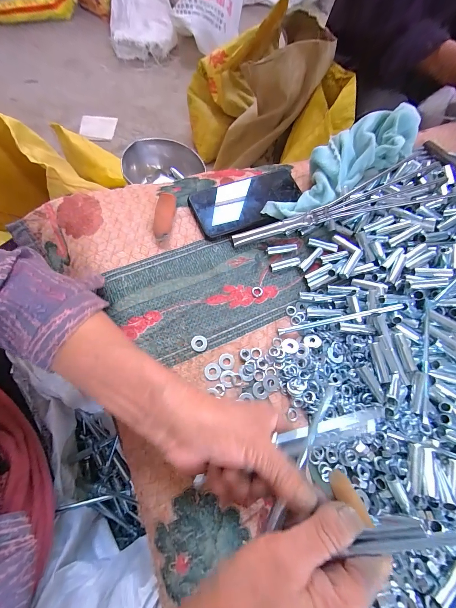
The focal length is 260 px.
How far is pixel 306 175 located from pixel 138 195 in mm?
260

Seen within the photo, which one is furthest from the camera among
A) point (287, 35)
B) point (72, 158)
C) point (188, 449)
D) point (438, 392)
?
point (72, 158)

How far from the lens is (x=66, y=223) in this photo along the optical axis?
35.6cm

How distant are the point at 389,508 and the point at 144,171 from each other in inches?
22.72

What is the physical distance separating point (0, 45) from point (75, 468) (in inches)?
63.96

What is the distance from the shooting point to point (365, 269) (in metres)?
0.351

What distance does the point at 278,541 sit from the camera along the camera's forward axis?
0.557ft

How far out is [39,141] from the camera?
54.5 cm

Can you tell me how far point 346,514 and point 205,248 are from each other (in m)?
0.298

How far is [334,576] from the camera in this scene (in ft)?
0.540

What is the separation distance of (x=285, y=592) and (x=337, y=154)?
0.448 m

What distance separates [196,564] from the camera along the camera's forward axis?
22.5 centimetres

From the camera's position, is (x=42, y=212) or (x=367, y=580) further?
(x=42, y=212)

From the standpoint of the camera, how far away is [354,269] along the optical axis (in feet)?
1.151

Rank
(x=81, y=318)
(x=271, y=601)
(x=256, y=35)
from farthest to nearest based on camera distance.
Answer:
(x=256, y=35) → (x=81, y=318) → (x=271, y=601)

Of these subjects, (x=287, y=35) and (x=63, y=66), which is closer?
(x=287, y=35)

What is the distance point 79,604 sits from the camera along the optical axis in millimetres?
255

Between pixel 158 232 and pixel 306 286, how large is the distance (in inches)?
8.08

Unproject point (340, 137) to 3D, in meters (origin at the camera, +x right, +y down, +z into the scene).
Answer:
(0.159, -0.237, 0.377)

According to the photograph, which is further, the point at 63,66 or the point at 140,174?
the point at 63,66

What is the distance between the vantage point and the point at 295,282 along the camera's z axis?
0.356 metres

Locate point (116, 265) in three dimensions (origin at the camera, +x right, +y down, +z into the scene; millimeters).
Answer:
(-139, -48, 330)

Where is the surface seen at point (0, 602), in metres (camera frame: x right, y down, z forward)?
(-0.149, 0.196, 0.174)
